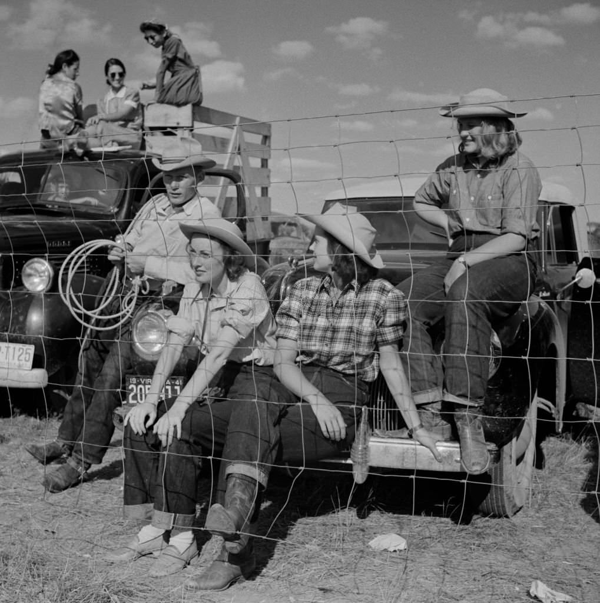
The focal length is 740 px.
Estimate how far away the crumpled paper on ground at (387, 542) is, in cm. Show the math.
Endpoints: (368, 542), (406, 542)
Real span ≈ 18.2 cm
Span in pixels = 406 − 368 = 38 px
Depth = focal length × real span / span in pixels = 740 × 18.2 / 38 = 354.4 cm
